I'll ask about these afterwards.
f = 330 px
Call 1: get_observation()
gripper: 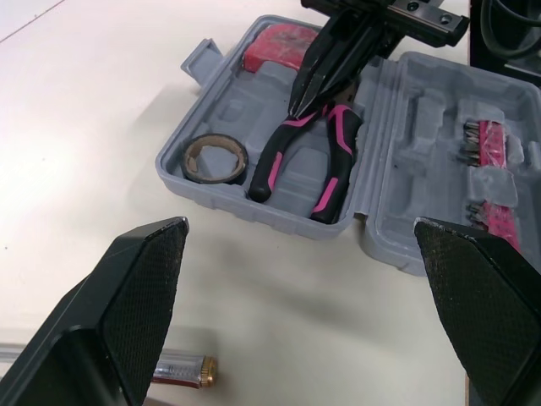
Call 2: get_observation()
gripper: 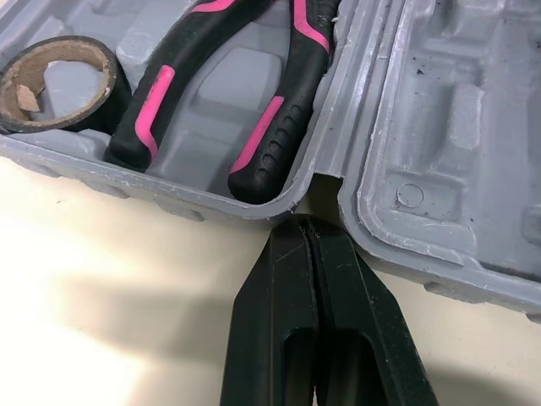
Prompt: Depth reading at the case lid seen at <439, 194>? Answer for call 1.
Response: 0.215 m.

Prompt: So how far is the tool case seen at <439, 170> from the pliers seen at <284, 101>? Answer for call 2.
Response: 0.049 m.

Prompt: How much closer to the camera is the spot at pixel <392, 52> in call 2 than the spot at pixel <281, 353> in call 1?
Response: 0.065 m.

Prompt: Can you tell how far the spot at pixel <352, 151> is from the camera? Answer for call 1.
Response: 0.214 m.

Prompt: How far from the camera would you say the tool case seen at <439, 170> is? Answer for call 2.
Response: 0.094 m.

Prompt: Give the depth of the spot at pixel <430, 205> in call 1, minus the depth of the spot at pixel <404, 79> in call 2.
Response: 0.103 m.

